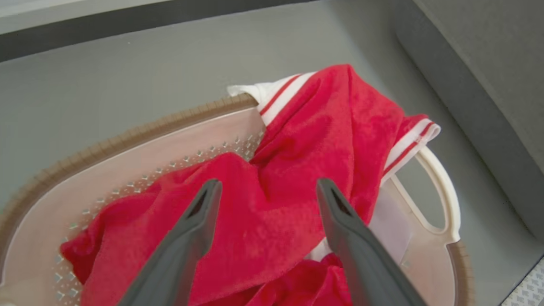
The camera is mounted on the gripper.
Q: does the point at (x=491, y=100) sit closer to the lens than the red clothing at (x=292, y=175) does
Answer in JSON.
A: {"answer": false}
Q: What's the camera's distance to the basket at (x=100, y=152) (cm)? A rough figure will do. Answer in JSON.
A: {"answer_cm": 15}
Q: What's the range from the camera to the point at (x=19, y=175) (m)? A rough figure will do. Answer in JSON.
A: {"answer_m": 0.27}
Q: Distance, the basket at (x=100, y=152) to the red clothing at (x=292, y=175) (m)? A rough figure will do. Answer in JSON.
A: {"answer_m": 0.14}
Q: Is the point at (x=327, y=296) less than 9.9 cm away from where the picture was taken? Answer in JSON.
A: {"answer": false}
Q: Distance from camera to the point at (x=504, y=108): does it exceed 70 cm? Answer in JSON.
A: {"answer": false}
